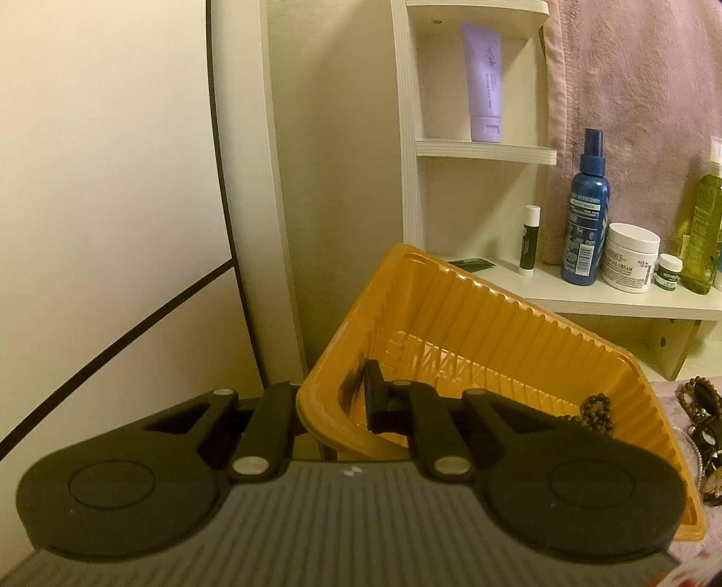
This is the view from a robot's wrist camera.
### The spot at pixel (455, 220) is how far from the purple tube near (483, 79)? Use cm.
The distance is about 16.3 centimetres.

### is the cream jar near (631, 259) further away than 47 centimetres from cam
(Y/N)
N

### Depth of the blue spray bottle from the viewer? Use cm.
27.1 centimetres.

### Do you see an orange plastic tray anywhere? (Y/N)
Y

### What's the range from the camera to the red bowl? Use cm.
I don't see a red bowl.

